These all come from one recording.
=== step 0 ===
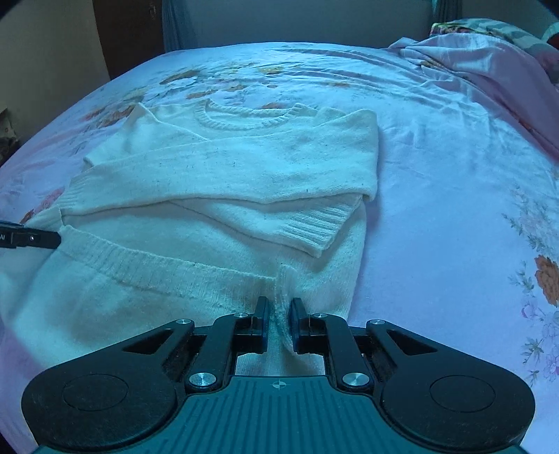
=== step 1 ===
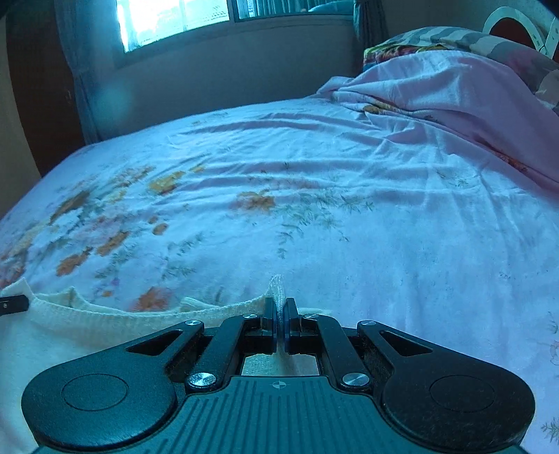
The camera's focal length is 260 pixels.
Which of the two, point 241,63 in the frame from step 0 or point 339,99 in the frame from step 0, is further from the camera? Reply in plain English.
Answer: Point 241,63 in the frame from step 0 is more distant.
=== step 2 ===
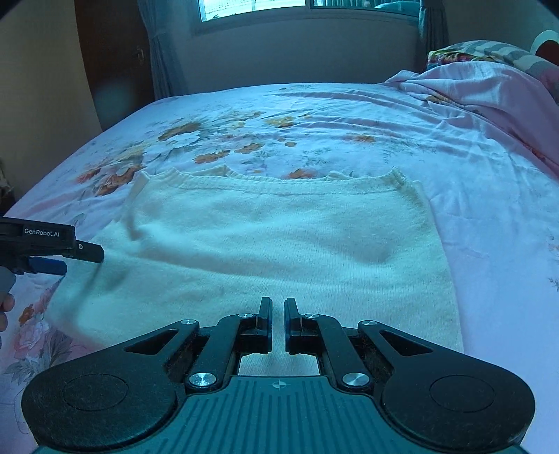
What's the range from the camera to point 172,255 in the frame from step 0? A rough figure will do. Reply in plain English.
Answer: About 19 cm.
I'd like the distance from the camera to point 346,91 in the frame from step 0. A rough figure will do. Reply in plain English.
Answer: Estimated at 40 cm.
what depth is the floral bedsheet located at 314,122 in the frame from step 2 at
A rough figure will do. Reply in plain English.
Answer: About 51 cm.
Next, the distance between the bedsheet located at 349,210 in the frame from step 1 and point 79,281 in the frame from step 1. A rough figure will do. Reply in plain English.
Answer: That's roughly 33 cm.
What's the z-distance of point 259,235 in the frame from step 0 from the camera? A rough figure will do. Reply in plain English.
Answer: It's about 20 cm away.
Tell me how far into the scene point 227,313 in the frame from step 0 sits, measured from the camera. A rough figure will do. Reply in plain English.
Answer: 14 cm from the camera.
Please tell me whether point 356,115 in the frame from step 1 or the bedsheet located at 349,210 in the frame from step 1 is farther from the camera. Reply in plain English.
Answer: I think point 356,115 in the frame from step 1.
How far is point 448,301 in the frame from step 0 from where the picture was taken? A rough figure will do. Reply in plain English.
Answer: Close to 15 cm.
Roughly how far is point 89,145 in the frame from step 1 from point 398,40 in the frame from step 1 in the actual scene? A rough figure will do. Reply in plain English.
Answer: That's roughly 134 cm.
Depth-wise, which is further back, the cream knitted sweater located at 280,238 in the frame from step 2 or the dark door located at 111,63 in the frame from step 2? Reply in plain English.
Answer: It's the dark door.
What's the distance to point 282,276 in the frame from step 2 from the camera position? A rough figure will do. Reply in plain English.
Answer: That's 21 cm.
